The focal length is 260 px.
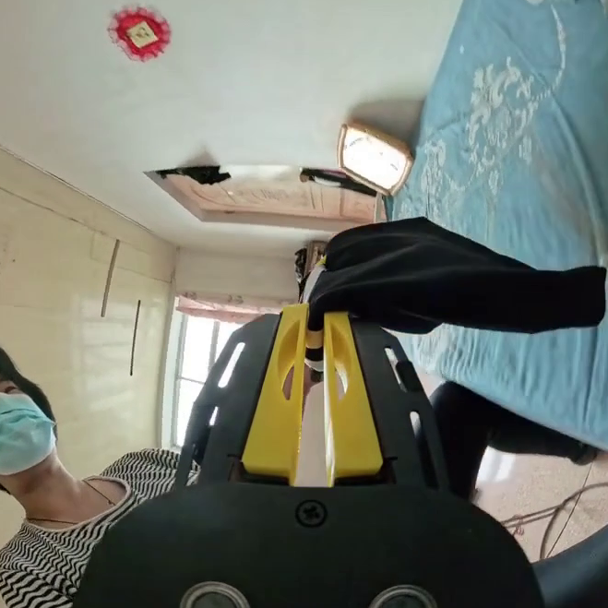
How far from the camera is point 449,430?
0.48 m

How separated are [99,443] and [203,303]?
2756 millimetres

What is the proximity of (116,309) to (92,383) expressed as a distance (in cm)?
107.3

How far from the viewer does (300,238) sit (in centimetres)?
312.4

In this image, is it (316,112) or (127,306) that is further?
(127,306)

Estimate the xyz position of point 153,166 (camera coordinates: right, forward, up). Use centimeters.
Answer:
(-125.6, 179.9, 115.0)

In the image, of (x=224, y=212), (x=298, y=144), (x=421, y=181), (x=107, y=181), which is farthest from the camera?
(x=224, y=212)

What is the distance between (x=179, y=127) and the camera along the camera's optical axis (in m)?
1.32

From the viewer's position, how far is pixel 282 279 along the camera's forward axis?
3993 millimetres

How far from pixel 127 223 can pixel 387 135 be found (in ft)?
11.35

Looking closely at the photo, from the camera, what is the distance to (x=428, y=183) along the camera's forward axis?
965 millimetres

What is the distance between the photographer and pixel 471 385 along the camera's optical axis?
18.75 inches

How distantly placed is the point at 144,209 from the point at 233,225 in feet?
3.80

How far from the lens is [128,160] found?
1.67 m

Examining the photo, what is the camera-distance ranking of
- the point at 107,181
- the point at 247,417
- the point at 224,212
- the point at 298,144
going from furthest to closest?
the point at 224,212 > the point at 107,181 > the point at 298,144 > the point at 247,417

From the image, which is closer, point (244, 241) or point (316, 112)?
point (316, 112)

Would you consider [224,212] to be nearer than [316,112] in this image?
No

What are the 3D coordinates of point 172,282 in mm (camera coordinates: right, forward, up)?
(-2371, 4336, 396)

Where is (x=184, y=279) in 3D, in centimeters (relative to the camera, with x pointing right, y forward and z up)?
(-208.9, 429.1, 44.8)

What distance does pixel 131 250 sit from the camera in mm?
3253

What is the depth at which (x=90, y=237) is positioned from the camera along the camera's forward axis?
2505 millimetres

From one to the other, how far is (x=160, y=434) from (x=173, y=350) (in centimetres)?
166.3

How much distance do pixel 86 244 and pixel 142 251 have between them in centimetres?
104.1
